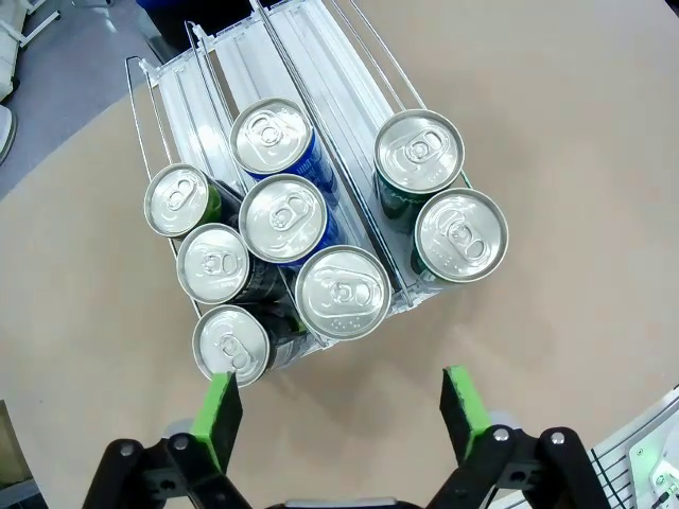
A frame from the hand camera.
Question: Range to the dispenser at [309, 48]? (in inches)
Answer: About 14.7 in.

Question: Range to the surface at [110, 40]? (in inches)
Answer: About 59.5 in.

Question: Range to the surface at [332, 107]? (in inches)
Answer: About 14.2 in.

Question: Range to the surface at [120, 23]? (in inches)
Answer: About 59.9 in.

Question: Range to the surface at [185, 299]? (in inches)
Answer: About 14.4 in.

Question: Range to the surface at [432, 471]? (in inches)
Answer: About 12.6 in.

